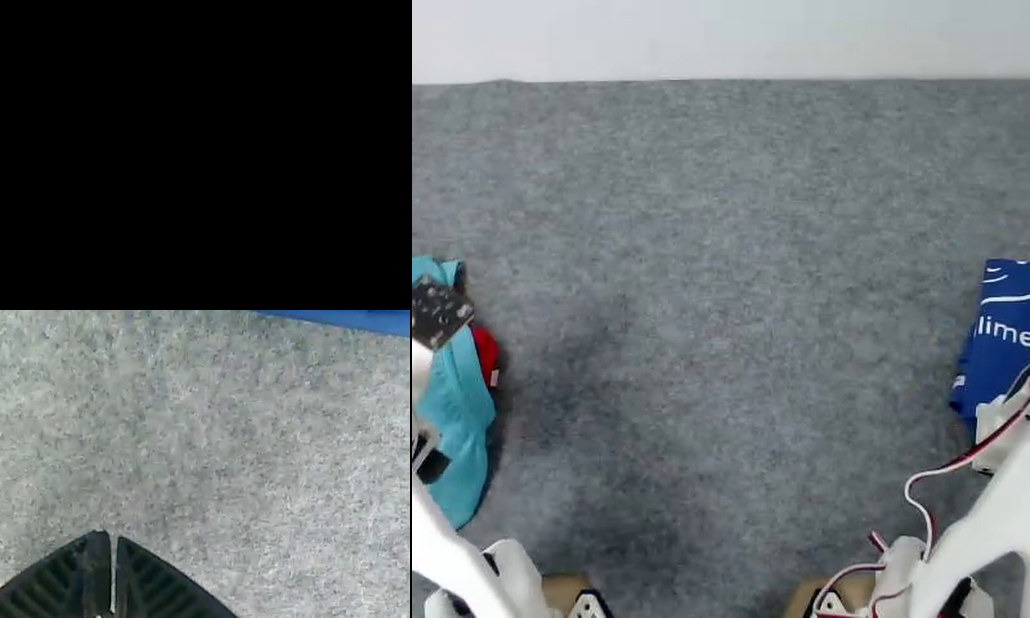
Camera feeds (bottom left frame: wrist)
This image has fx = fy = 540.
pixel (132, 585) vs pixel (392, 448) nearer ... pixel (132, 585)
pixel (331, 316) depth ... 16.1 centimetres
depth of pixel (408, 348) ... 20.8 centimetres
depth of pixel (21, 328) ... 19.0 centimetres
